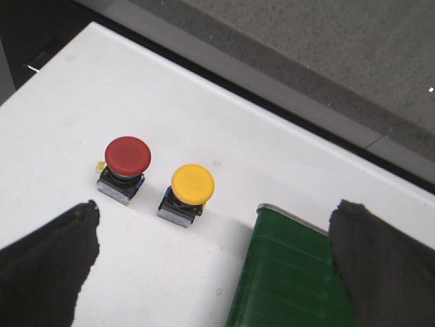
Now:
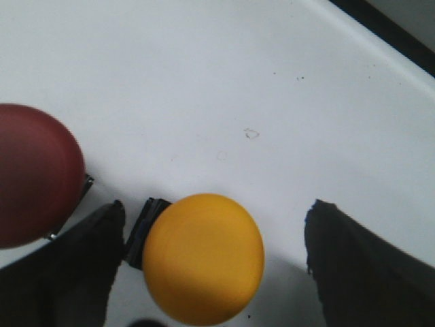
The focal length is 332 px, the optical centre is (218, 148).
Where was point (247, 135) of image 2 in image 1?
[214, 165]
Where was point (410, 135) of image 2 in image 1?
[304, 164]
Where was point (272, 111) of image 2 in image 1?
[227, 153]
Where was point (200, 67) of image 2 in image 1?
[189, 135]
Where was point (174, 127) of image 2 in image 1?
[178, 161]
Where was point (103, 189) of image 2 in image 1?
[147, 188]
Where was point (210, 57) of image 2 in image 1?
[194, 130]
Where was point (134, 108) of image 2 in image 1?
[159, 153]
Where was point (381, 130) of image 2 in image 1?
[287, 161]
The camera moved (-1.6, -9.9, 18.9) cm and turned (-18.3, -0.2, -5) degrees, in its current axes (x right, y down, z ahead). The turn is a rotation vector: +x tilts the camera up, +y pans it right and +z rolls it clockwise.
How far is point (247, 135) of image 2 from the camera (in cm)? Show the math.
In image 1: (214, 165)
Lens distortion: small
With the camera's turn undone = (214, 165) rotated by (18.3, 0.2, 5) degrees = (218, 57)
Parallax in y = 57 - 135 = -78 px
Pixels from centre = 57 - 148 = -91 px
Depth = (focal length * move down - pixels from centre * move ahead) / parallax = (332 * (-9.9) - (-91) * 18.9) / (-78) = (-3286.8 - (-1719.9)) / (-78) = -1566.9 / (-78) = 20.1 cm
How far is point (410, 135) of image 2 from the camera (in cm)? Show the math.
In image 1: (304, 164)
Lens distortion: small
With the camera's turn undone = (304, 164) rotated by (18.3, 0.2, 5) degrees = (311, 64)
Parallax in x = 311 - 410 = -99 px
Pixels from centre = 311 - 218 = 93 px
Depth = (focal length * move right - pixels from centre * move ahead) / parallax = (332 * (-1.6) - 93 * 18.9) / (-99) = (-531.2 - 1757.7) / (-99) = -2288.9 / (-99) = 23.1 cm
